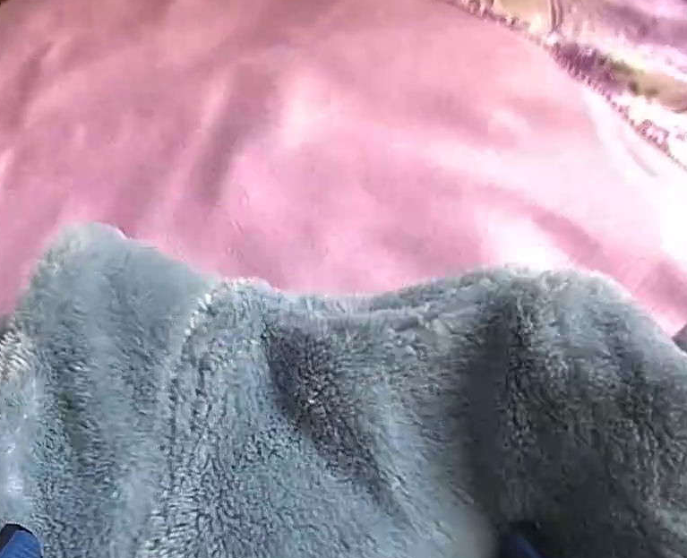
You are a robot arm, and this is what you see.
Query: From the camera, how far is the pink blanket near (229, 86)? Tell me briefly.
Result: Estimated at 0.197 metres.
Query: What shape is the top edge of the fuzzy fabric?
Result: Wavy, dipping in the middle
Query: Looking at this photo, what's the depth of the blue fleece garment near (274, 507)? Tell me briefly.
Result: 0.095 metres or so.
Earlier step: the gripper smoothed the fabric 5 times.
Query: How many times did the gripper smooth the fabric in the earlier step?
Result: The gripper smoothed the fabric 5 times.
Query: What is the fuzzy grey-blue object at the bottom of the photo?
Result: It is a piece of soft, plush fabric, like a fleece garment or blanket.
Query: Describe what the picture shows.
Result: A fuzzy grey-blue fabric lies on a smooth pink cloth, with a patterned, shiny fabric in the upper right corner and dark blue gripper tips at the bottom edge.
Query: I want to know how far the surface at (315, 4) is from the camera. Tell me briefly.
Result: 0.229 metres or so.
